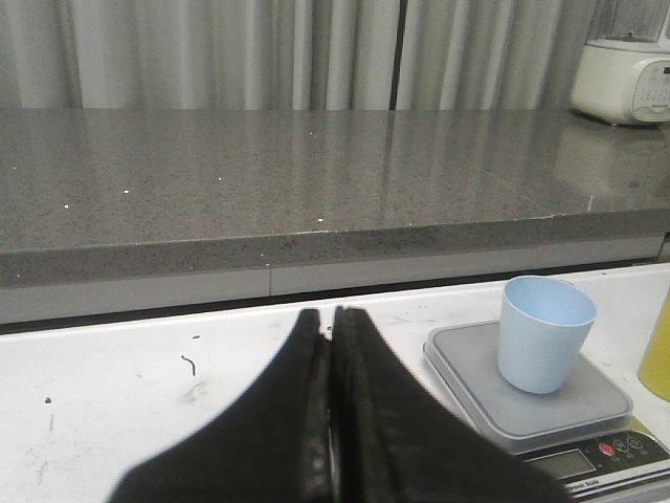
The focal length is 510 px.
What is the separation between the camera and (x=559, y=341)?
418 mm

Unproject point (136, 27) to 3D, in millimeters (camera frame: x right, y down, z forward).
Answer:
(-412, -414, 1070)

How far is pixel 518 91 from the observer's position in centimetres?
135.7

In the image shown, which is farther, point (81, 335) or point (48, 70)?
point (48, 70)

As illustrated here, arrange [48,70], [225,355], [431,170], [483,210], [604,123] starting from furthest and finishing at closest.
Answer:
[604,123]
[48,70]
[431,170]
[483,210]
[225,355]

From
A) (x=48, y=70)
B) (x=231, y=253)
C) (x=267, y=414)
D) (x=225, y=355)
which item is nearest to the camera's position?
(x=267, y=414)

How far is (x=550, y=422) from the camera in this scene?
428 mm

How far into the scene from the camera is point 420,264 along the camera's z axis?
666mm

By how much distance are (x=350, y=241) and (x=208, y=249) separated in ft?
0.540

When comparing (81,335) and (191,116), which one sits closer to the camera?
(81,335)

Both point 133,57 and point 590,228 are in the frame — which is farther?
point 133,57

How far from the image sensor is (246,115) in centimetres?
112.0

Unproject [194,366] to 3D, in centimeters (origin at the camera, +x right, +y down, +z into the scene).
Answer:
(-14.3, 14.0, 52.2)

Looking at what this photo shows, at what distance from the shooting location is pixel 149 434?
442 millimetres

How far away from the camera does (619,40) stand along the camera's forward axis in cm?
119.5

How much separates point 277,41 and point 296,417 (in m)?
1.174

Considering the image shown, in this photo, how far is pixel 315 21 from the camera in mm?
1147

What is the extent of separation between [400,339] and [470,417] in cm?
14.4

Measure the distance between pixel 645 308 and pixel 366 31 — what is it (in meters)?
0.822

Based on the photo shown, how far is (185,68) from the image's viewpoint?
1094 millimetres

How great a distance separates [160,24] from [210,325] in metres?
0.753

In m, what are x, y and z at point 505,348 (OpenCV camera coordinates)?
(0.150, 0.106, 0.457)

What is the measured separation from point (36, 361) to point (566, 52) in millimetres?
1334
